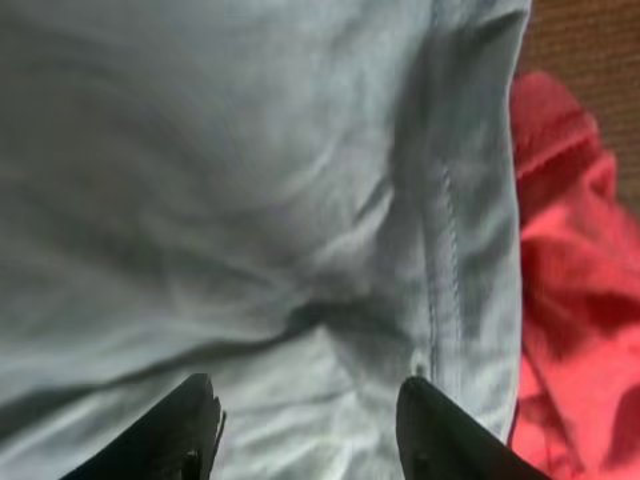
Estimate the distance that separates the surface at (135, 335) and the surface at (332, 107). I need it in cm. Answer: I get 8 cm.
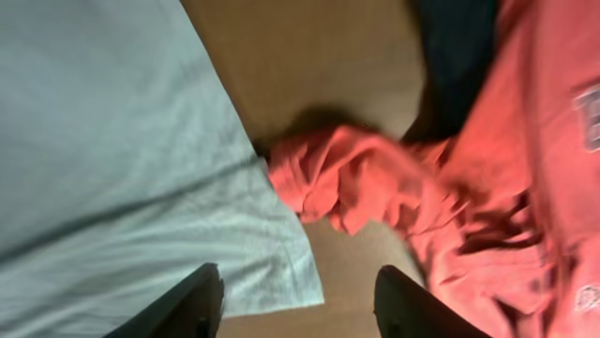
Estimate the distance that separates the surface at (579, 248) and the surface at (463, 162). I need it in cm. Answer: I get 10 cm.
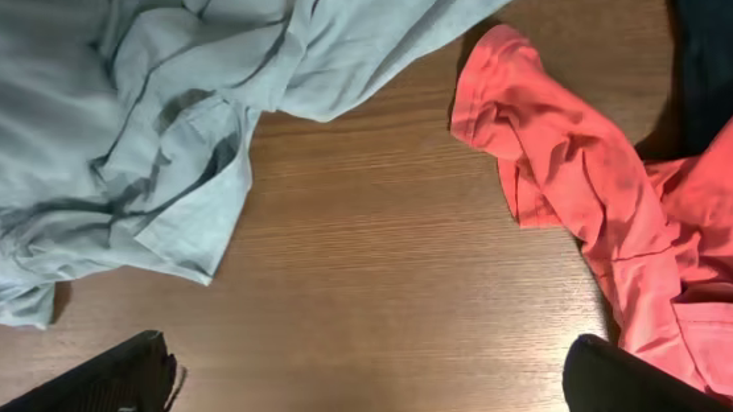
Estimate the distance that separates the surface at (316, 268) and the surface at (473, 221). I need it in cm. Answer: I get 12 cm.
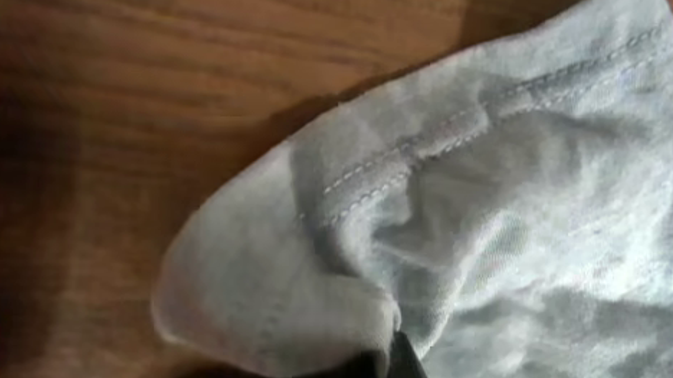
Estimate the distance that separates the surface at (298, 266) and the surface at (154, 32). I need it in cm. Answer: I get 6 cm.
